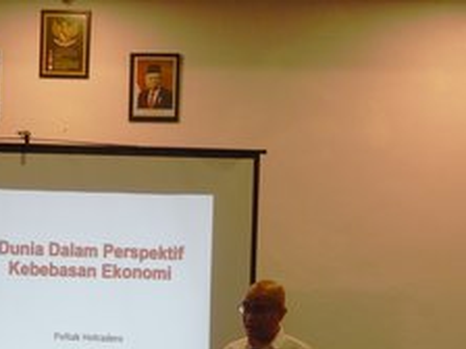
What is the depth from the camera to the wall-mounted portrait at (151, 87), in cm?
1093.0
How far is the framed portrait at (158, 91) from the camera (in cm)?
1093.0
